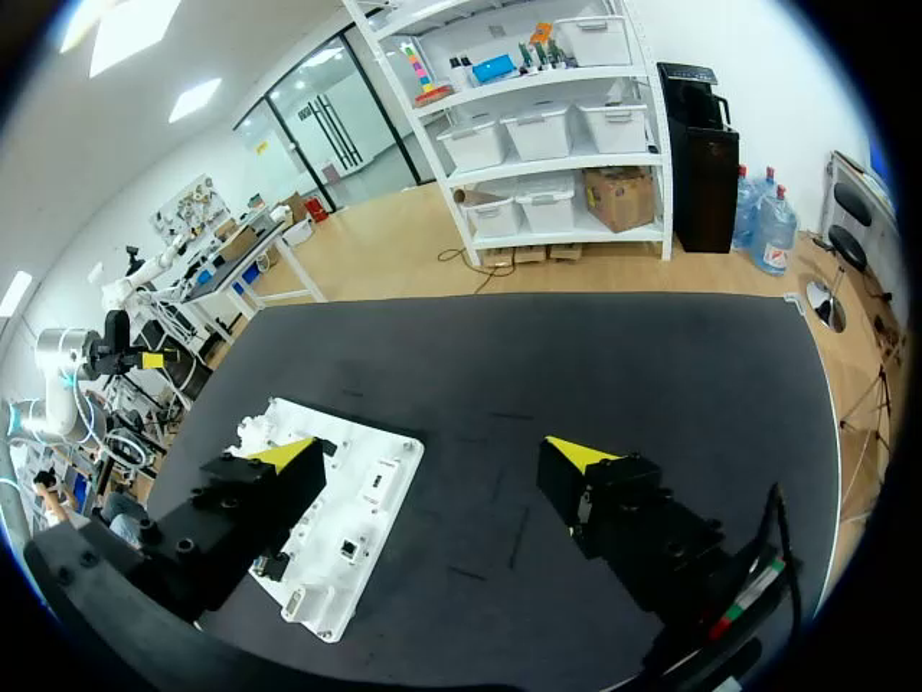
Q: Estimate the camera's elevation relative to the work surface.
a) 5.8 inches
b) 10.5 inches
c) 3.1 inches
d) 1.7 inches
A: b
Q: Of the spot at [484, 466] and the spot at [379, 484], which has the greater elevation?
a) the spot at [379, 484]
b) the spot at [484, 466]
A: a
